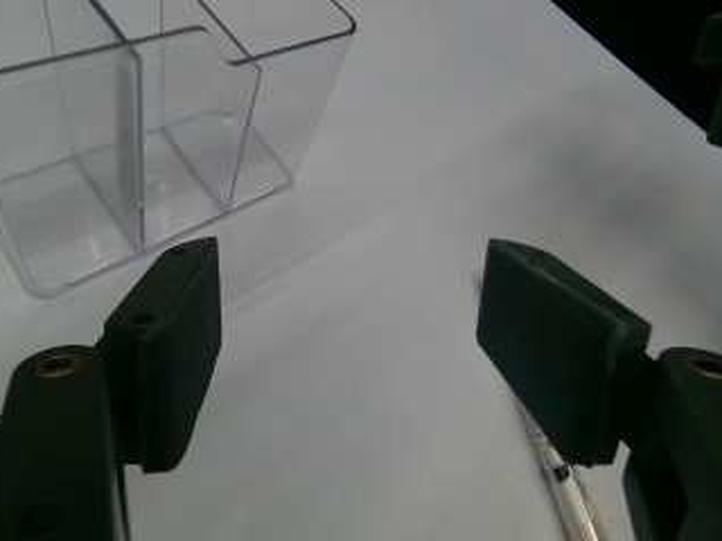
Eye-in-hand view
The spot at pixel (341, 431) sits 0.188 meters from the camera.
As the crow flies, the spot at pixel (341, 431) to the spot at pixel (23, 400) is 0.141 meters.
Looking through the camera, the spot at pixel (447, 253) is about 0.254 meters away.
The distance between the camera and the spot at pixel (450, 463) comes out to 0.198 meters.
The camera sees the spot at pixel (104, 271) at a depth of 0.185 meters.
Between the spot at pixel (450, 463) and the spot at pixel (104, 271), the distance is 0.157 meters.
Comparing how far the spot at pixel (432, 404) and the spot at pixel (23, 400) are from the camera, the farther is the spot at pixel (432, 404).
